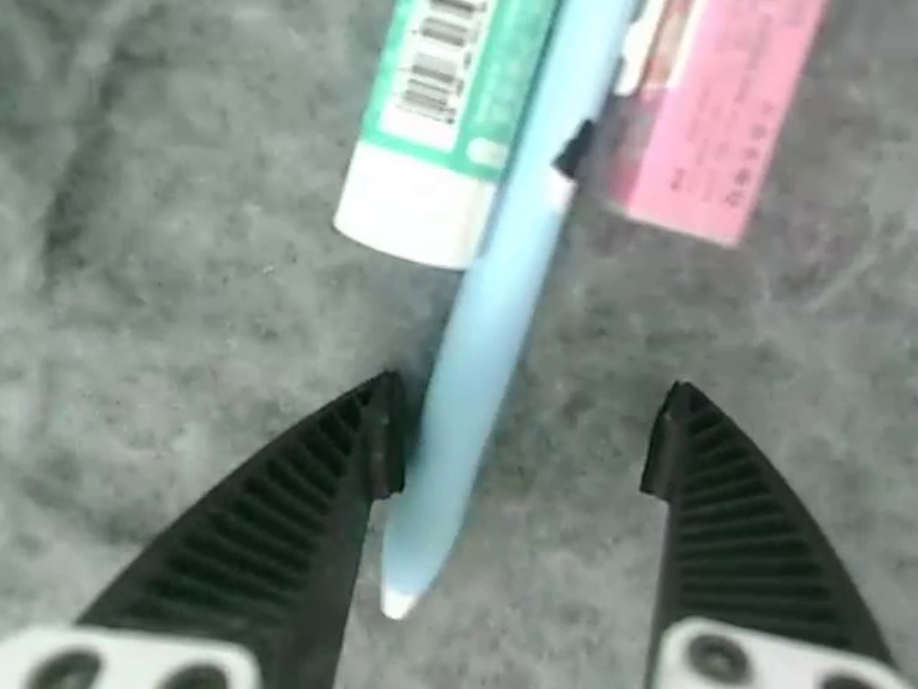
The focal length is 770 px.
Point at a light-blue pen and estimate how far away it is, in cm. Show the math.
Position in the image: (496, 262)
Endpoints: (490, 226), (555, 248)
Apparent size = √((555 - 490)² + (248 - 226)²) = 69 px
True size ≈ 1.0 cm
Depth = focal length · true size / apparent size = 770 · 1.0 / 69 = 11.2 cm
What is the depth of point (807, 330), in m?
0.123
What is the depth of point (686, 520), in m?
0.095
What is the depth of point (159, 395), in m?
0.117
